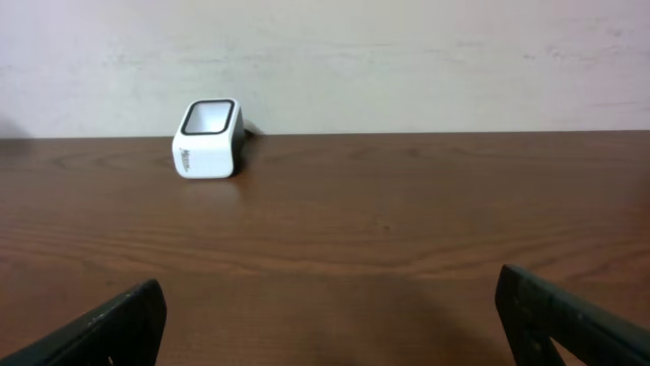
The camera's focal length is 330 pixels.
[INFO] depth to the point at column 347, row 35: 52 centimetres
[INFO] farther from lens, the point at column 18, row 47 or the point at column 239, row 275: the point at column 18, row 47
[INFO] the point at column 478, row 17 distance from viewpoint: 49 centimetres
